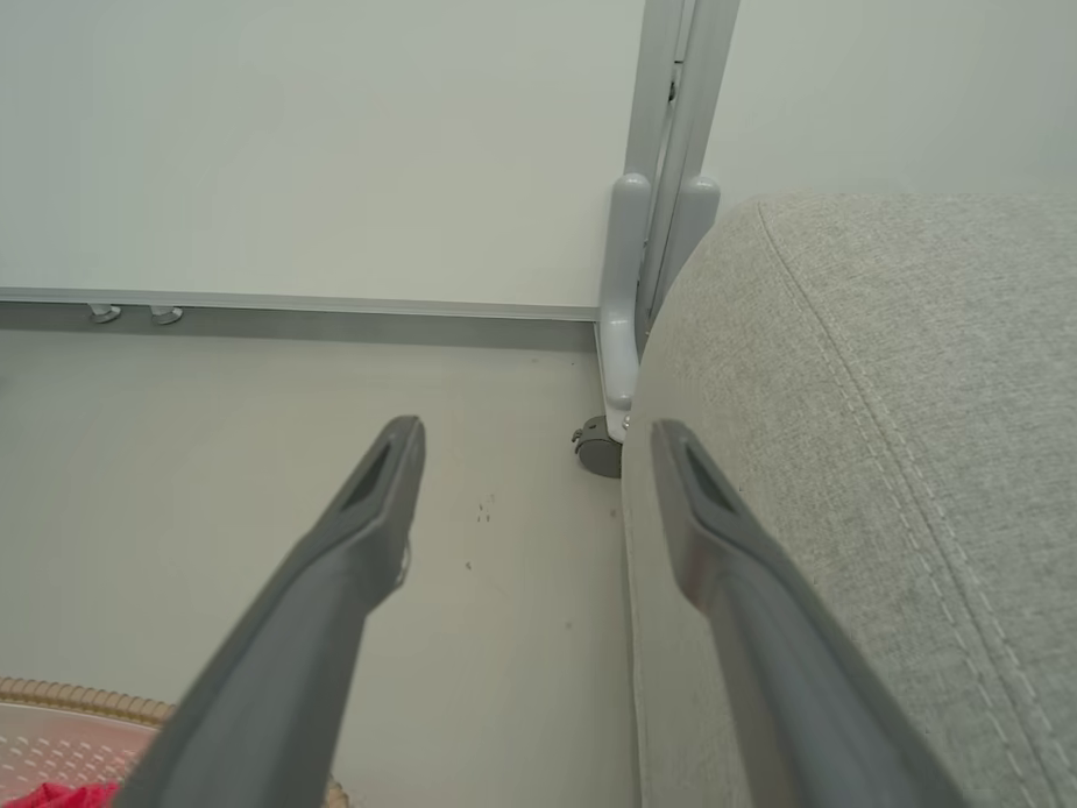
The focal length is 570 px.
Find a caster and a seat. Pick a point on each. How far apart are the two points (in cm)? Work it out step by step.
Caster: at (599, 448), depth ~ 56.0 cm
Seat: at (992, 436), depth ~ 15.8 cm
Offset in the image plane ~ 6.9 cm
Depth offset = 56.0 - 15.8 = 40.2 cm
Total distance = sqrt(offset in the image plane**2 + depth offset**2) = sqrt(6.9**2 + 40.2**2) = 40.8 cm
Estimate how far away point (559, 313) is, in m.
0.677
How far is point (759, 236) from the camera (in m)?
0.290
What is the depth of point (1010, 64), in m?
0.484
